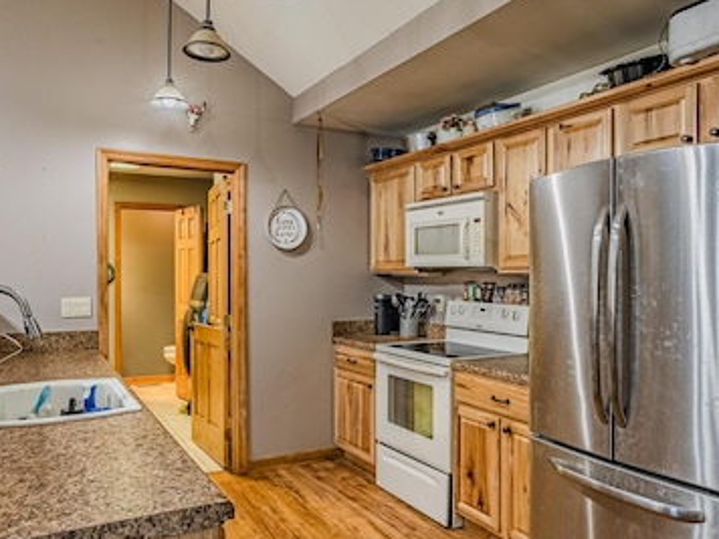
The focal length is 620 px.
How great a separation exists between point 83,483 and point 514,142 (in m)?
2.61

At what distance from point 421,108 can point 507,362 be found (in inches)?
66.1

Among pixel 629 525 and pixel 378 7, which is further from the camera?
pixel 378 7

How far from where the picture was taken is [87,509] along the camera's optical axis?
3.58ft

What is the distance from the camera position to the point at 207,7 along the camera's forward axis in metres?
3.39

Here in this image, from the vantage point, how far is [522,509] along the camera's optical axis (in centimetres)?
269

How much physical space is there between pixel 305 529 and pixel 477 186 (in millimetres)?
2030

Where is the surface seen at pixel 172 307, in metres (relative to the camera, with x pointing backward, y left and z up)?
(-7.29, 2.24, -0.46)

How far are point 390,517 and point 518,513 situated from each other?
85 centimetres

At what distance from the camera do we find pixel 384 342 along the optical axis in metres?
3.99

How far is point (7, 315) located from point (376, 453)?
7.36 feet

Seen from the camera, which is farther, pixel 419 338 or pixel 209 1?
pixel 419 338

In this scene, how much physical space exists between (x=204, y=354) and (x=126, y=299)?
3.00 m

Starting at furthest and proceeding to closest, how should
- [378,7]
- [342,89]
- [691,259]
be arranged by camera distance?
1. [342,89]
2. [378,7]
3. [691,259]

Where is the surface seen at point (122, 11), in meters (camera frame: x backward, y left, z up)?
(-3.56, 1.38, 1.50)

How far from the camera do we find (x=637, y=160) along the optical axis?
6.42 ft

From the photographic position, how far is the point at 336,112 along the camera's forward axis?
3903 millimetres

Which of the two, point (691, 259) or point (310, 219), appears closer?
point (691, 259)

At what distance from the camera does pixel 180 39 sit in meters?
3.74

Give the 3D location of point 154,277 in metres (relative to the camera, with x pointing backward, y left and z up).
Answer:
(-7.22, 2.43, -0.10)

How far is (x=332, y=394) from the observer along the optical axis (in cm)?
428

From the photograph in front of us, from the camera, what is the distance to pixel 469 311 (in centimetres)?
378

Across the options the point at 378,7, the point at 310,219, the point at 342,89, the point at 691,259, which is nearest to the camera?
the point at 691,259
